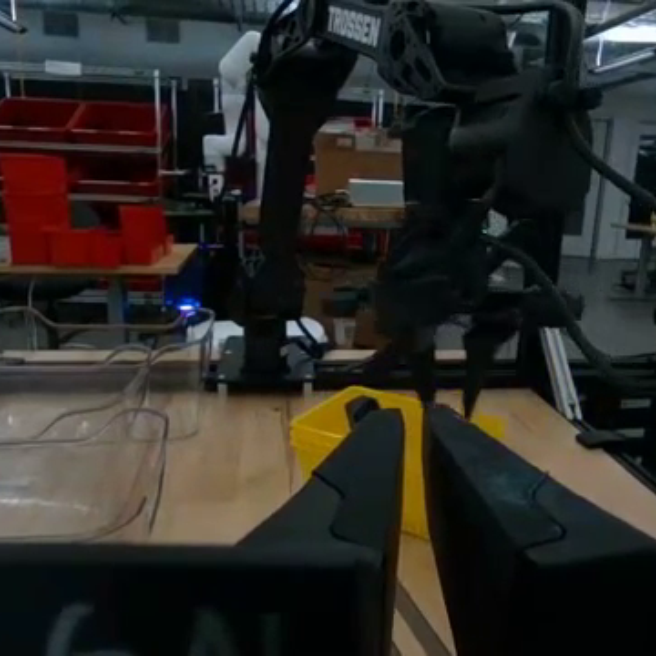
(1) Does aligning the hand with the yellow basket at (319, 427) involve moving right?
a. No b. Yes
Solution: a
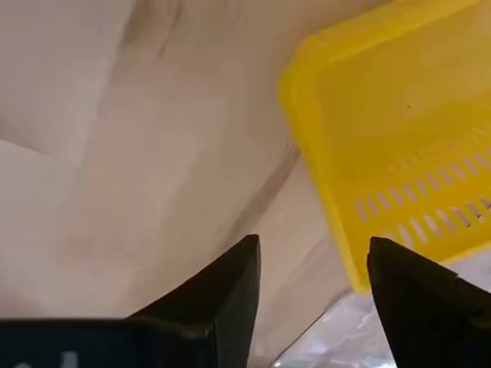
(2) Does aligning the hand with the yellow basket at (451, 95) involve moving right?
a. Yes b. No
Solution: a
